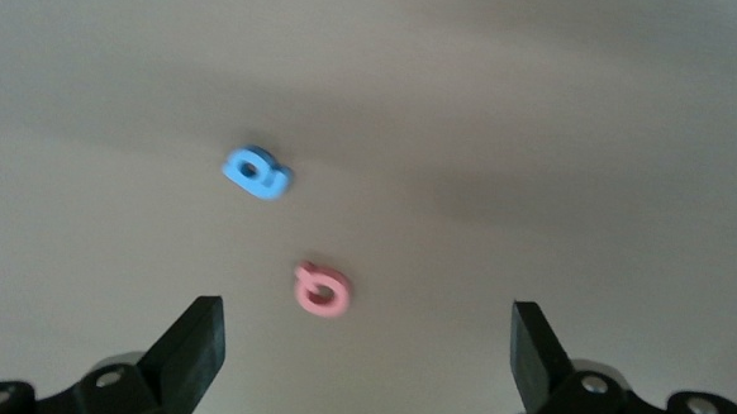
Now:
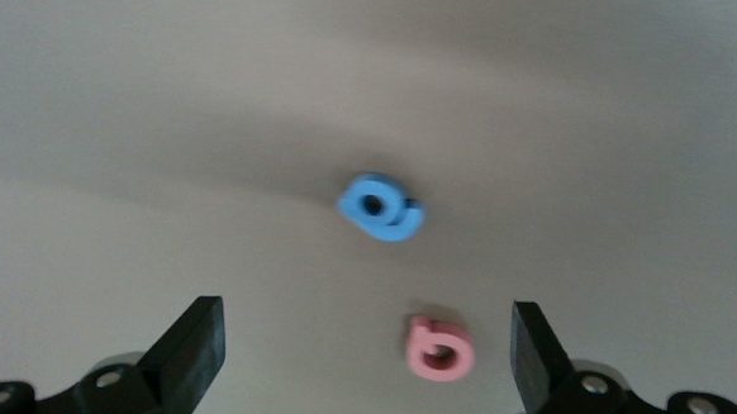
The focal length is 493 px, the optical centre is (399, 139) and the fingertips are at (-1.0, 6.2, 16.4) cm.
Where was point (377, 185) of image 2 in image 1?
[252, 155]
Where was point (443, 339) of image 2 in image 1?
[322, 280]
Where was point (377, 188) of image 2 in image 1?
[252, 157]
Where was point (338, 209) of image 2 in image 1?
[224, 172]
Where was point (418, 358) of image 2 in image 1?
[304, 296]
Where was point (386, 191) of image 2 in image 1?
[258, 160]
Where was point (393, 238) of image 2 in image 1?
[267, 196]
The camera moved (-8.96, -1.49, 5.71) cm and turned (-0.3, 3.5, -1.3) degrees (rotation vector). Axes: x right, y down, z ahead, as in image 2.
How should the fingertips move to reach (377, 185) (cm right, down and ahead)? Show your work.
Same point in image 1: (252, 155)
Lens distortion: small
Corrected for the turn = (252, 155) rotated by (0.3, -3.5, 1.3) degrees = (218, 149)
Shift in x = 218 − 377 = -159 px
Pixels from centre = 218 − 399 = -181 px
Depth = (focal length × move right − pixels from centre × move ahead) / shift = (493 × (-8.96) − (-181) × 5.71) / (-159) = (-4417.28 − (-1033.51)) / (-159) = -3383.77 / (-159) = 21.3 cm
Right of the camera = (x − centre x) × depth / focal length = (377 − 399) × 21.3 / 493 = -1.0 cm
Down from the camera = (y − centre y) × depth / focal length = (185 − 139) × 21.3 / 493 = 2.0 cm
Offset = (right, down, depth) − fingertips = (-1.0, 2.0, 21.3) − (-1.0, 6.2, 16.4) = (0.0, -4.2, 4.9) cm
Would the fingertips close on that exact spot? no
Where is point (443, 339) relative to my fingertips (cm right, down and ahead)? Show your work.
Same point in image 1: (322, 280)
Lens distortion: small
Corrected for the turn = (322, 280) rotated by (0.3, -3.5, 1.3) degrees = (288, 277)
Shift in x = 288 − 443 = -155 px
Pixels from centre = 288 − 399 = -111 px
Depth = (focal length × move right − pixels from centre × move ahead) / shift = (493 × (-8.96) − (-111) × 5.71) / (-155) = (-4417.28 − (-633.81)) / (-155) = -3783.47 / (-155) = 24.4 cm
Right of the camera = (x − centre x) × depth / focal length = (443 − 399) × 24.4 / 493 = 2.2 cm
Down from the camera = (y − centre y) × depth / focal length = (339 − 139) × 24.4 / 493 = 9.9 cm
Offset = (right, down, depth) − fingertips = (2.2, 9.9, 24.4) − (-1.0, 6.2, 16.4) = (3.2, 3.7, 8.0) cm
Would the fingertips close on that exact spot? no
